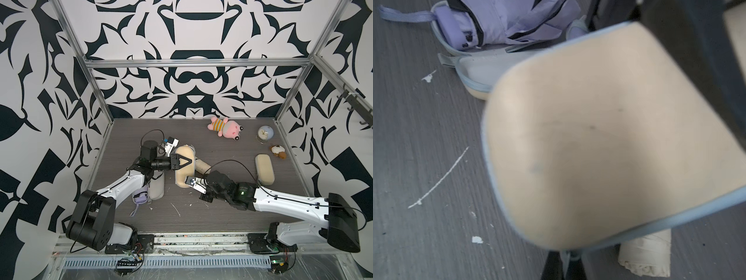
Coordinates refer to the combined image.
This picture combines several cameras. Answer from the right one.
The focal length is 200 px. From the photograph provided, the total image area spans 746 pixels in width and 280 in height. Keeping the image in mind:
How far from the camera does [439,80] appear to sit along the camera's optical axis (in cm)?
25.7

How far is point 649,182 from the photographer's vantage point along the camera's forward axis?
0.071 meters

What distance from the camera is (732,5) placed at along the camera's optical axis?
0.222 ft

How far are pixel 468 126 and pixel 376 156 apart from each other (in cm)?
9.0

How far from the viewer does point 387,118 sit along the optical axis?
0.745ft

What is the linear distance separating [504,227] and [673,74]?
21.7 cm

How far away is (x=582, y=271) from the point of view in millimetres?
74

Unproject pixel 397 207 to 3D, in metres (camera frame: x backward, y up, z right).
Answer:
(-0.203, -0.062, -0.159)

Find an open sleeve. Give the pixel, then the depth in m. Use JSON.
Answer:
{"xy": [482, 69], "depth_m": 0.255}

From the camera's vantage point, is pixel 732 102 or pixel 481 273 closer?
pixel 732 102

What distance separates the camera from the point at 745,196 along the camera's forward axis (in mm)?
83

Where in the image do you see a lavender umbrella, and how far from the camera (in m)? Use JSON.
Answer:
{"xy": [507, 14], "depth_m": 0.258}

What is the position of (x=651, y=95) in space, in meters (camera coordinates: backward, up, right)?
(-0.072, 0.016, 0.035)

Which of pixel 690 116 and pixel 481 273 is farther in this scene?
pixel 481 273

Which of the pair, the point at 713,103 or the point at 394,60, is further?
the point at 394,60

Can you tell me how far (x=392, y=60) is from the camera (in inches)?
9.80

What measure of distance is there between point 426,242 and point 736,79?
26.1 centimetres

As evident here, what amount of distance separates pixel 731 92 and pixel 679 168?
0.031 metres

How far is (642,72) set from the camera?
73mm
